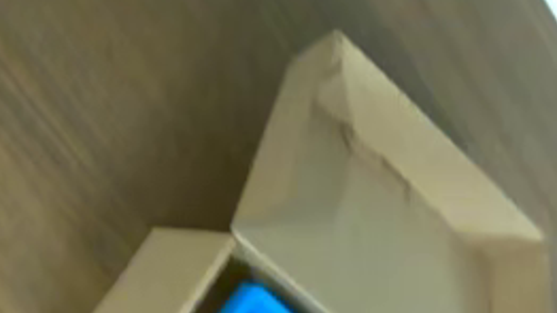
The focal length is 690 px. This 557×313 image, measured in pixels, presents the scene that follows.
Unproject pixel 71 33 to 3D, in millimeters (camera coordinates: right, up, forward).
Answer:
(-125, 75, 401)

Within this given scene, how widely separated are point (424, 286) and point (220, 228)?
124 mm

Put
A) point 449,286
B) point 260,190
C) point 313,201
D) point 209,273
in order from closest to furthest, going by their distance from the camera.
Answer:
point 209,273
point 260,190
point 313,201
point 449,286

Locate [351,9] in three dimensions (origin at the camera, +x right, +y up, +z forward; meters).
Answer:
(0.049, 0.105, 0.512)

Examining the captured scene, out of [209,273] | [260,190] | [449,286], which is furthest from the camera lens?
[449,286]

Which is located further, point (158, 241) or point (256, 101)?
point (256, 101)

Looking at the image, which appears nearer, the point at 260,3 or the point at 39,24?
the point at 39,24

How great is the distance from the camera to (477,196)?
0.466 meters

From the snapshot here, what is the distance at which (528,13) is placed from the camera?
60.2cm

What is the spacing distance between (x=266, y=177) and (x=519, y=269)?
0.665 feet

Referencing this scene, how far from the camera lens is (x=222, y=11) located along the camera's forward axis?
457mm

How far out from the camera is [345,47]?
413 millimetres

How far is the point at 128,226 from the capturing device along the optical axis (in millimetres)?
411

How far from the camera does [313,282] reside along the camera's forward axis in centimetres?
35.8

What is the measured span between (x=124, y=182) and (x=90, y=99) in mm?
54

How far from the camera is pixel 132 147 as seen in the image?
1.365 ft

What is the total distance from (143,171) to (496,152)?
28.7cm

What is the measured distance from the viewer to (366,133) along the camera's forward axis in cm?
44.8

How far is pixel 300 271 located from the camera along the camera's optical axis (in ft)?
1.164

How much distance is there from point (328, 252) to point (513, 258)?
0.163 meters

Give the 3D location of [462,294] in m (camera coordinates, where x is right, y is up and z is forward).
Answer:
(0.107, -0.083, 0.452)

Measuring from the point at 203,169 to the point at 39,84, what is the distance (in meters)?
0.116
